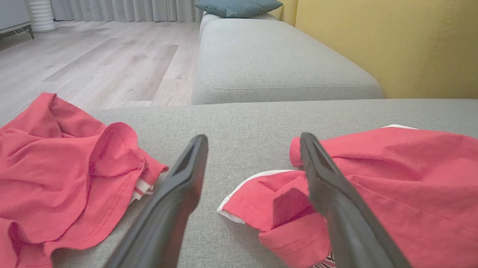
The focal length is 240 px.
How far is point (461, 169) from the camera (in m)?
0.24
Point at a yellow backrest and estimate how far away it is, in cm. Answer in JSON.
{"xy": [425, 18], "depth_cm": 60.9}
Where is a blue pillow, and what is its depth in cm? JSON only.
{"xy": [240, 4], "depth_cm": 159.6}
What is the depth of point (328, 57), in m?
0.81
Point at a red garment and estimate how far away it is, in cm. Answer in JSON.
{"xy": [35, 196], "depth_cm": 22.3}
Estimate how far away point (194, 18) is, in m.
3.46
